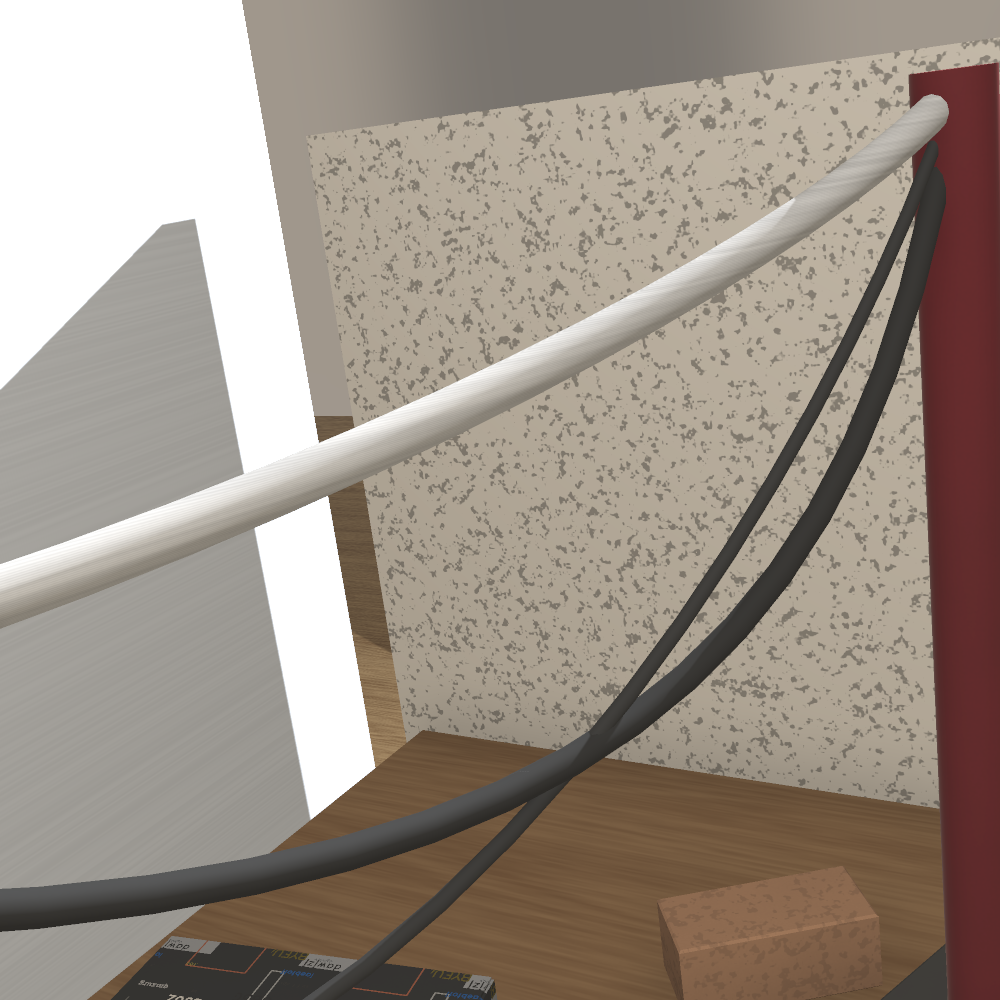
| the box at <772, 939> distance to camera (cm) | 43.7 |
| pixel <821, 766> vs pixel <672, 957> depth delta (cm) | 12.2 |
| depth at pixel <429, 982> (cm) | 46.3 |
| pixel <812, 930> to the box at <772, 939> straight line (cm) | 1.4 |
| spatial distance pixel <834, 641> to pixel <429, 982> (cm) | 21.7 |
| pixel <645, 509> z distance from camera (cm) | 57.8 |
